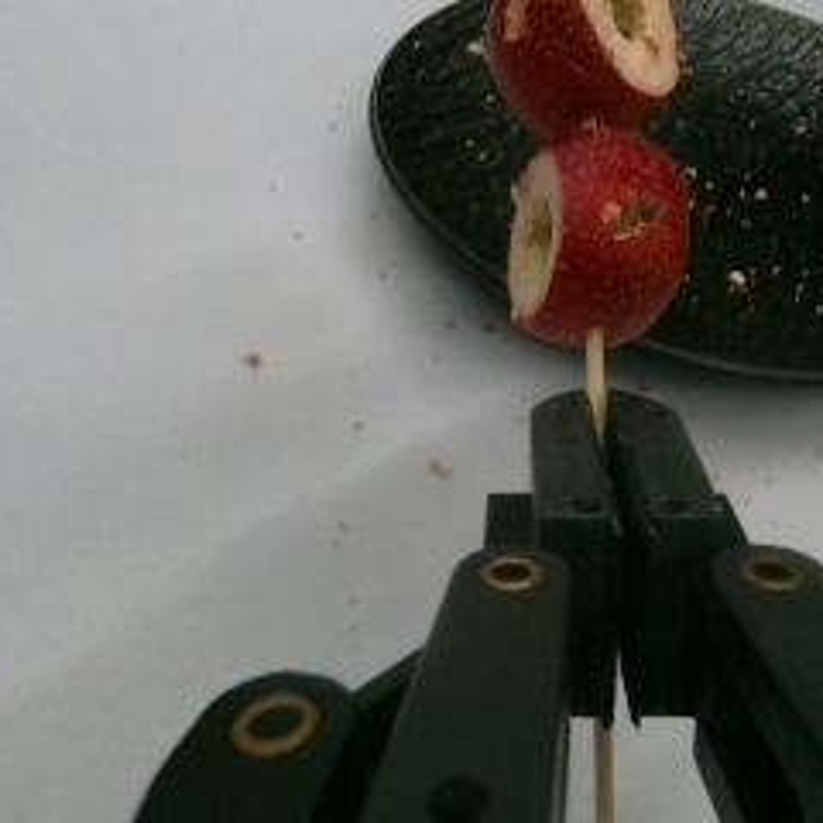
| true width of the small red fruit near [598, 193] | 0.9 inches |
